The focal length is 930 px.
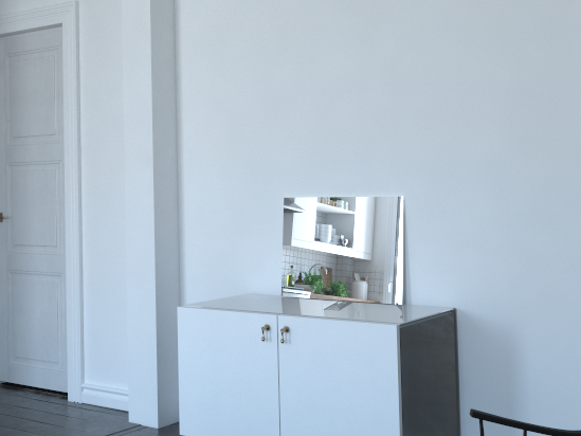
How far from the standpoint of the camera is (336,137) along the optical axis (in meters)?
4.63

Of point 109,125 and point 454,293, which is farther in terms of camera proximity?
point 109,125

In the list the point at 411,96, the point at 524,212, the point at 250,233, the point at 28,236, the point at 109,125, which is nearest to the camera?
the point at 524,212

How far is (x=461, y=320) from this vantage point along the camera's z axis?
14.1ft

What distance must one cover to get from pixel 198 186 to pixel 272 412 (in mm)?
1460

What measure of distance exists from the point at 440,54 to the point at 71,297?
282cm

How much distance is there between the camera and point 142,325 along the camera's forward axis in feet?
17.0

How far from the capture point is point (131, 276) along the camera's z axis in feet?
17.1

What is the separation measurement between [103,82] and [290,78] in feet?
4.58

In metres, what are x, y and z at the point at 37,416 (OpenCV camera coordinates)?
(-1.46, 1.14, 5.46)

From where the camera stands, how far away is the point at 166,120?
5.17 metres

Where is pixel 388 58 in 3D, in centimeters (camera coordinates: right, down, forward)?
(47, -76, 443)

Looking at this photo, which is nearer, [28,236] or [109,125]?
[109,125]

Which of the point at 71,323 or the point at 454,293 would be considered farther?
the point at 71,323

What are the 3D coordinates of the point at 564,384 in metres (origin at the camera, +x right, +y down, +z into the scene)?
(1.15, 0.70, 4.03)

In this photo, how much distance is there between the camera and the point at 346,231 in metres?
4.59

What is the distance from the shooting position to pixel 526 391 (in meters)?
4.13

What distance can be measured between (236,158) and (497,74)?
5.01 feet

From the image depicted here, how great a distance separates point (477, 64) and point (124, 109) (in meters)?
2.06

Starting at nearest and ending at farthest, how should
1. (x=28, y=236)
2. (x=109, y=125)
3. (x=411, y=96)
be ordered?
(x=411, y=96) → (x=109, y=125) → (x=28, y=236)

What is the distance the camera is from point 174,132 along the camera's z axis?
5222mm

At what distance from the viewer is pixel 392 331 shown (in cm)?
386

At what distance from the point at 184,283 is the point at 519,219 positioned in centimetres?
200
